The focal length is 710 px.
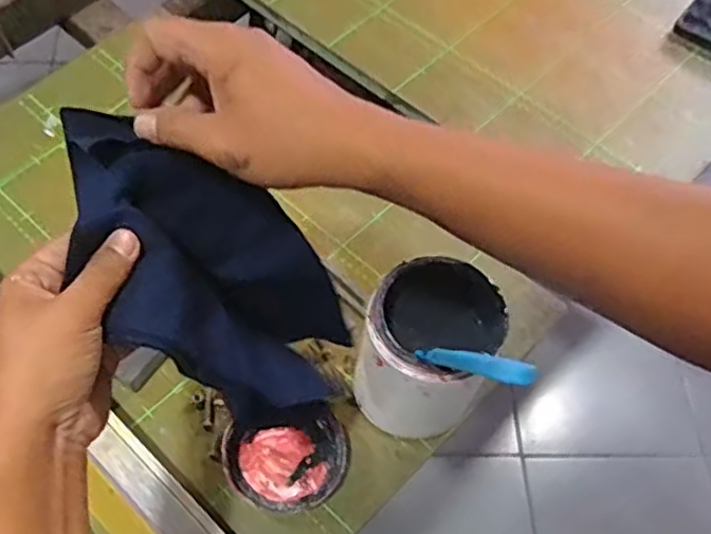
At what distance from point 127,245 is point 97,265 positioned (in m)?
0.019

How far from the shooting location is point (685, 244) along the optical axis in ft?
1.061

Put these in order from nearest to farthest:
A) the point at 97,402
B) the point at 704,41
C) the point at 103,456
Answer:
the point at 97,402
the point at 103,456
the point at 704,41

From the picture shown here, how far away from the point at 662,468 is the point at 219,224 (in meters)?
1.343

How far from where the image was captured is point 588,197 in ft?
1.104

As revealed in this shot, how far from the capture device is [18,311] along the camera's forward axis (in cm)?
32.8

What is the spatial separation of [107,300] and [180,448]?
302 mm

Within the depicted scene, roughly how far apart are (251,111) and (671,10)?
0.729 metres

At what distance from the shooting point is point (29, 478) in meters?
0.304

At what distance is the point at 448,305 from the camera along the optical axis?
1.880ft

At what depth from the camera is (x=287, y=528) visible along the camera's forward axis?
55.8 cm

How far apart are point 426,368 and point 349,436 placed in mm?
141

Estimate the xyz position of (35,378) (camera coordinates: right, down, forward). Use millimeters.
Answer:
(-148, 51, 309)

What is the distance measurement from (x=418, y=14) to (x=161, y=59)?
0.588m

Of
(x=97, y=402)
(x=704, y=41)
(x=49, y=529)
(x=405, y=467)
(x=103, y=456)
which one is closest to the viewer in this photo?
(x=49, y=529)

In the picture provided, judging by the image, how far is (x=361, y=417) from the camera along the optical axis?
0.618 m

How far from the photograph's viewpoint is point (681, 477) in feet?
4.836

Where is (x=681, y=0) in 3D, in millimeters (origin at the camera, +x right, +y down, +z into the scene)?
(367, -298, 918)

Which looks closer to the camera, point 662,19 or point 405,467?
point 405,467

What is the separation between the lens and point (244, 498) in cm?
56.7

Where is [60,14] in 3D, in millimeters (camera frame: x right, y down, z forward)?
(-353, -295, 855)

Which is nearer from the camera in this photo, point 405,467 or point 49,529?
point 49,529

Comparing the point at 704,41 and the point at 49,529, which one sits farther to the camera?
the point at 704,41
